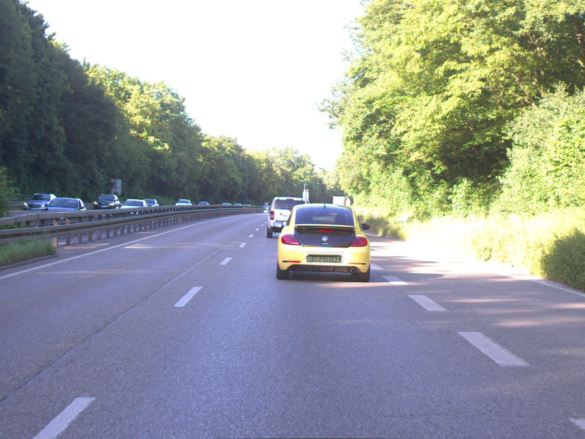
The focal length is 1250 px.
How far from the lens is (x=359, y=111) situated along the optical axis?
204 ft

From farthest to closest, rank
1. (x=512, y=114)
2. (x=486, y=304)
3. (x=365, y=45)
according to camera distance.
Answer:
(x=365, y=45) > (x=512, y=114) > (x=486, y=304)

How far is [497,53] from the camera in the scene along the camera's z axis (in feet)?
171

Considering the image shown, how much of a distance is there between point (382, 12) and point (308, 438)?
2259 inches

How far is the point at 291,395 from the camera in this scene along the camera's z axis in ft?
32.0

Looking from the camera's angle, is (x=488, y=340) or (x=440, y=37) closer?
(x=488, y=340)

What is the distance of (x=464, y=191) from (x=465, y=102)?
15.2m

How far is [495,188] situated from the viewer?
59.7m

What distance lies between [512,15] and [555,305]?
28.6 metres

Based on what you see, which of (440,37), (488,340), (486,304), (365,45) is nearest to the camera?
(488,340)

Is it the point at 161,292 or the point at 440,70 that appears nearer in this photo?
the point at 161,292

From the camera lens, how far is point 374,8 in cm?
6415

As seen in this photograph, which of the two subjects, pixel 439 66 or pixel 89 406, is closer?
pixel 89 406

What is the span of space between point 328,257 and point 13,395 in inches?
518

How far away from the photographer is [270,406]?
919 centimetres

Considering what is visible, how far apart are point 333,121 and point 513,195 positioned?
82.8 feet

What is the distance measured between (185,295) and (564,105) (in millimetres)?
32991

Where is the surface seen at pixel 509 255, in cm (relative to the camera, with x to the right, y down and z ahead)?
(606, 99, 3499)

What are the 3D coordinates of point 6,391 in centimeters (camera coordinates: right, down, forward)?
(-221, 132, 970)

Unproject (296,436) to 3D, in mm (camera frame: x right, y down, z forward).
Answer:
(27, 1393, 8120)

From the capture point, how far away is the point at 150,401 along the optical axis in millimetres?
9357

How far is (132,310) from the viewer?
16.4 meters

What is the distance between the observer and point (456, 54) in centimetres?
5274
